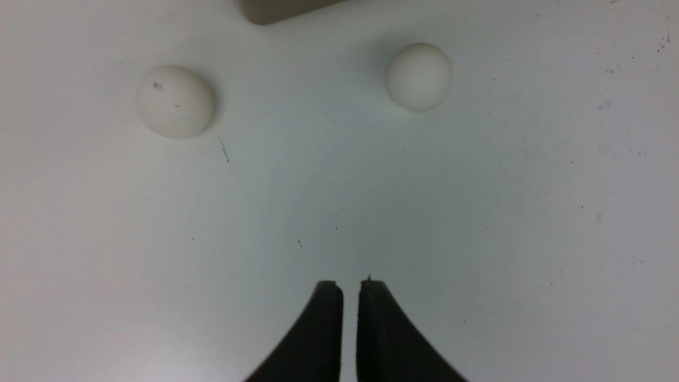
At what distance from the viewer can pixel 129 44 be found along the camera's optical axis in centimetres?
29.5

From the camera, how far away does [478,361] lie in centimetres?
28.7

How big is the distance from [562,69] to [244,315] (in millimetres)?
277

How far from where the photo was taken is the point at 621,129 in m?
0.345

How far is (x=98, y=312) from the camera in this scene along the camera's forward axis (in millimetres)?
257

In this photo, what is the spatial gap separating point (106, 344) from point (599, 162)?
330 millimetres

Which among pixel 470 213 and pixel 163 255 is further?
pixel 470 213

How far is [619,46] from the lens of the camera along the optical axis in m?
0.363

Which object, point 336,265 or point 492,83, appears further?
point 492,83

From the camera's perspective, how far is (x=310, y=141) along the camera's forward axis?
11.84 inches

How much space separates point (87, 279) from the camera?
0.852 ft

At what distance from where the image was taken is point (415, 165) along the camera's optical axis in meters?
0.309

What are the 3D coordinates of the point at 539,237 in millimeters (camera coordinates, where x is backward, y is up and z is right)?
(-313, -27, 129)

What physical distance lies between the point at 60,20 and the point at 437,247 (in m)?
0.269

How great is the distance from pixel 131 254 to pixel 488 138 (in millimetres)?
234

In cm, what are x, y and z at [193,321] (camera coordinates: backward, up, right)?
(-26.4, -6.8, -8.2)

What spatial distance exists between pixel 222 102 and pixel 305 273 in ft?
0.385

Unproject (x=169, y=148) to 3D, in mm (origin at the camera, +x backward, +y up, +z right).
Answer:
(-284, 29, -102)

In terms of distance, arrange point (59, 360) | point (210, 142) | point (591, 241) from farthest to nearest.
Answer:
point (591, 241), point (210, 142), point (59, 360)

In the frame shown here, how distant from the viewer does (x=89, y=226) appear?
266 mm

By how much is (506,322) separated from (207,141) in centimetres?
21.3

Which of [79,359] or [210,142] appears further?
[210,142]

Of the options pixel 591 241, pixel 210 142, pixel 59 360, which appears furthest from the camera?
pixel 591 241
